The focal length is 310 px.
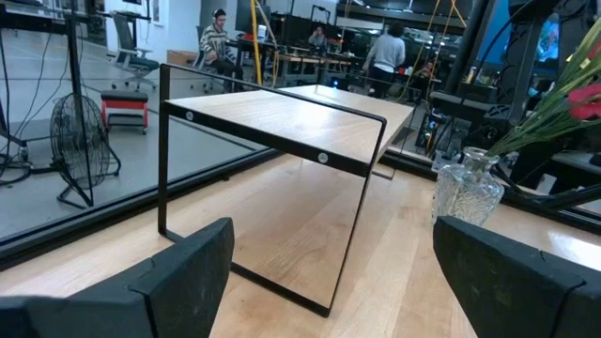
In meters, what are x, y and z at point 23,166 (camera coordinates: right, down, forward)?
(-1.633, -0.031, 1.760)

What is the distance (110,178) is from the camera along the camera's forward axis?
5.976 ft

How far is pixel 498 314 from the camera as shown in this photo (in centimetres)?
7.5

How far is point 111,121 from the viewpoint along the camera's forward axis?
2.557 m

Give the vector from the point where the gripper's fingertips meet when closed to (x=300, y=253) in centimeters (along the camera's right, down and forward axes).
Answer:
(-1.2, 7.3, 23.1)

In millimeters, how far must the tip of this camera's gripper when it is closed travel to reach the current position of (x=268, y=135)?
146

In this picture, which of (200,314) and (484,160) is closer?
(200,314)

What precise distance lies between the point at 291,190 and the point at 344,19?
13.434ft

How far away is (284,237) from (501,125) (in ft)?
1.495

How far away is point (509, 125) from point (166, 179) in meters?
0.551

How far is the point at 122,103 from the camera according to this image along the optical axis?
101.04 inches

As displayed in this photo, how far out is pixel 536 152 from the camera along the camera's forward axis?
0.856 meters

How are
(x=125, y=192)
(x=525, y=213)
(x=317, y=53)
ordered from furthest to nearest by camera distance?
(x=317, y=53) → (x=125, y=192) → (x=525, y=213)

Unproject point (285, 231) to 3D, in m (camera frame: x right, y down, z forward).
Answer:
(-0.021, 0.074, 0.376)

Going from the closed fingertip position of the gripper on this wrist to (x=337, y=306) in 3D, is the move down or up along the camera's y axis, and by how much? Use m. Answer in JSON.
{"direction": "down", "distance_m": 0.105}

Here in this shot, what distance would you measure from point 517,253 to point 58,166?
1923mm

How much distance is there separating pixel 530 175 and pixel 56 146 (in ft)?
6.564

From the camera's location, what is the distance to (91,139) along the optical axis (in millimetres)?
1665

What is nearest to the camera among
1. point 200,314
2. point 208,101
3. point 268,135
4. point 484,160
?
point 200,314

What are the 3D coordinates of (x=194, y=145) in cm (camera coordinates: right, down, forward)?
(-83.3, -20.0, 234.0)

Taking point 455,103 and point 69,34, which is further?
point 69,34

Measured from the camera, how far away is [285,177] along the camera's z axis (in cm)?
52.1

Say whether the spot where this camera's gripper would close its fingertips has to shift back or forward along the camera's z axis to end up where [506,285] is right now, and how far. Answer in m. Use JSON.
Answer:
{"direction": "back", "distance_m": 0.037}

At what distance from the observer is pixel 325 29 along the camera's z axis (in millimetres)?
3805

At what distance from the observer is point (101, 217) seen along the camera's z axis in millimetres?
312

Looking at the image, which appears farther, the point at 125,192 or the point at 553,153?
the point at 125,192

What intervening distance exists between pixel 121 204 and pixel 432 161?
0.624 m
